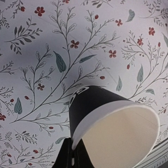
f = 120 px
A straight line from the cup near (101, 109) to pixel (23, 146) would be 225mm long.
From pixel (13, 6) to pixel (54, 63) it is 126mm.
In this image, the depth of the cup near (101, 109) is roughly 85mm.
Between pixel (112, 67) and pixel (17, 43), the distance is 161mm.
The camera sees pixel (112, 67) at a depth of 191mm.
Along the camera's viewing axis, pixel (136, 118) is 121mm out.
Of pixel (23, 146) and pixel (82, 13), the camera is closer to pixel (82, 13).
